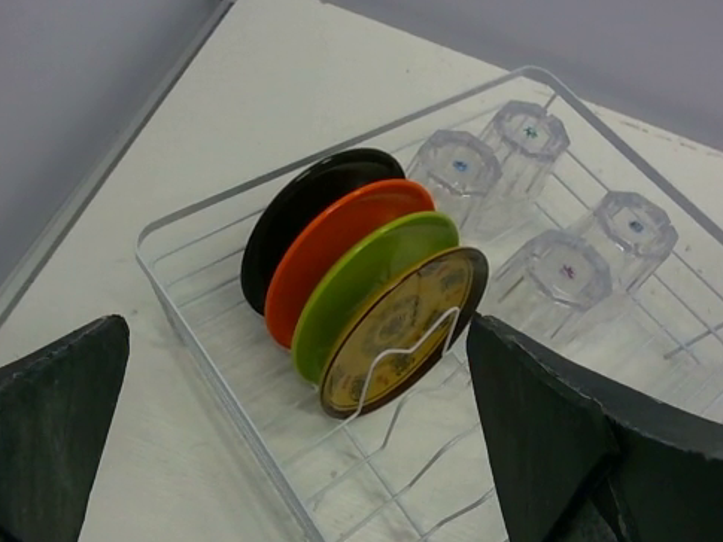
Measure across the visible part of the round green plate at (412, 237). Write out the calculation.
Real span ≈ 13.2 cm
Edge pixels: (292, 355), (438, 213)
Span in pixels = √((438 - 292)² + (355 - 213)²) = 204 px
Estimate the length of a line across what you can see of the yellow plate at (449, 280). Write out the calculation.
Real span ≈ 14.6 cm
Edge pixels: (324, 409), (480, 253)
Span in pixels = √((480 - 324)² + (409 - 253)²) = 221 px
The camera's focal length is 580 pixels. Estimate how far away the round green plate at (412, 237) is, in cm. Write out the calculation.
Depth = focal length · real span / span in pixels = 580 · 13.2 / 204 = 37.5 cm
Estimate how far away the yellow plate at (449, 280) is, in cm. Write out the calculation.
Depth = focal length · real span / span in pixels = 580 · 14.6 / 221 = 38.3 cm
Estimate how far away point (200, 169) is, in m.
0.539
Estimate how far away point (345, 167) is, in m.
0.386
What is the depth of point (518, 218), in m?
0.577
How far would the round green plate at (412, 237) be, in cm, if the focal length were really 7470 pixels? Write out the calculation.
Depth = focal length · real span / span in pixels = 7470 · 13.2 / 204 = 483.4 cm
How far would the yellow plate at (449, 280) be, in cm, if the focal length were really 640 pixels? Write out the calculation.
Depth = focal length · real span / span in pixels = 640 · 14.6 / 221 = 42.3 cm
